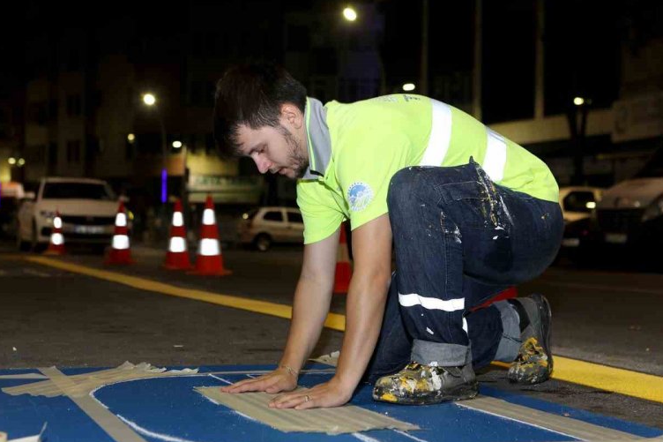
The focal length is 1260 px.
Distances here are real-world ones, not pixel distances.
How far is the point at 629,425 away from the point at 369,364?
3.81ft

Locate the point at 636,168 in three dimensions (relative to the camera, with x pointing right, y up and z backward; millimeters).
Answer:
(9099, 1576, -37475)

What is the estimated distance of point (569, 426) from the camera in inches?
168

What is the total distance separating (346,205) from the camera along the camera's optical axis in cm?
484

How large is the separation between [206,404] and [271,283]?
30.0 feet

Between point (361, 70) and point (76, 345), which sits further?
point (361, 70)

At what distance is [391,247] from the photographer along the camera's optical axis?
466 cm

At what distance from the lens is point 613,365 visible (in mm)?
6425

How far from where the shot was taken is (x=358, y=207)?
4441 millimetres

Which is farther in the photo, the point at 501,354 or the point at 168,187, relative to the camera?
the point at 168,187

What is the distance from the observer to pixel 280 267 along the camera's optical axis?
18882 millimetres

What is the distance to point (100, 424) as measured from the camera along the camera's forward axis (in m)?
4.12

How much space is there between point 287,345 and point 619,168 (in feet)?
116

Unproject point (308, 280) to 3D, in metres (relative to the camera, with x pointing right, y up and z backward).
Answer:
(-0.10, -0.24, -5.13)

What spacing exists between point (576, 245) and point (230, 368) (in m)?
17.3

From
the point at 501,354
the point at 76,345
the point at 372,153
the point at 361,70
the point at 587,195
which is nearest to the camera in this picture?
the point at 372,153

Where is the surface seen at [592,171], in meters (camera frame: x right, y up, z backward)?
(8.71, 1.65, -41.95)

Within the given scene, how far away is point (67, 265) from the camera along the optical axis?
17.2 m

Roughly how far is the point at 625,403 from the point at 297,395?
4.61ft

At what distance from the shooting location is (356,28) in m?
76.4

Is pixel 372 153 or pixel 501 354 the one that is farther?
pixel 501 354

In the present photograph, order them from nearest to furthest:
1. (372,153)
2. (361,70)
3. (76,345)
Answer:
(372,153), (76,345), (361,70)

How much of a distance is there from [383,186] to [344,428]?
91 cm
